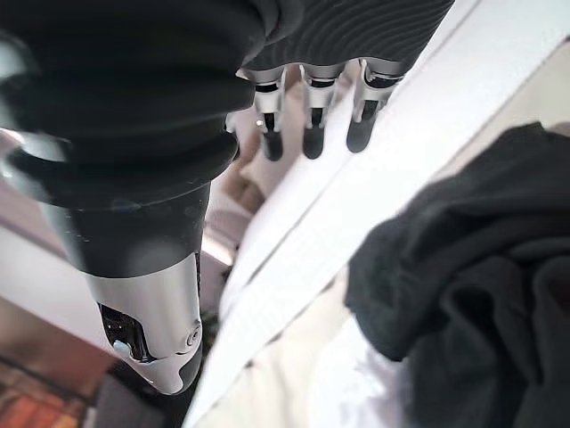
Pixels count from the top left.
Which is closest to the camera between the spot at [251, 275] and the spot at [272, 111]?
the spot at [272, 111]
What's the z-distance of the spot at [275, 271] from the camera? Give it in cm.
~77.0 centimetres
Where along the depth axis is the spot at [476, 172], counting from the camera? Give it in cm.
~25.0 centimetres
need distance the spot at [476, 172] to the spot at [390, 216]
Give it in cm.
~19.6 centimetres
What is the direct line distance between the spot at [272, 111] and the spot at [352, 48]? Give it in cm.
~5.8 centimetres
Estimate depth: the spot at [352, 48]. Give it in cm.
~9.0 centimetres
